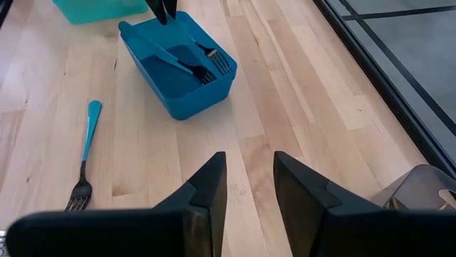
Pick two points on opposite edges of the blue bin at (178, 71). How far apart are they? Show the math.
Real span ≈ 19.3 cm
Opposite edges: (154, 18), (214, 104)
Apparent span = √((214 − 154)² + (104 − 18)²) = 105 px
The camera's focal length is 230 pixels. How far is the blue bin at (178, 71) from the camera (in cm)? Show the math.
Distance from the camera = focal length × real span / apparent span = 230 × 19.3 / 105 = 42.3 cm
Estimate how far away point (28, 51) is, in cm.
44.6
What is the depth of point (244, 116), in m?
0.390
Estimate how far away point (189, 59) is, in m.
0.451
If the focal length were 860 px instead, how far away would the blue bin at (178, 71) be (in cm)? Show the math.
Distance from the camera = focal length × real span / apparent span = 860 × 19.3 / 105 = 158.1 cm
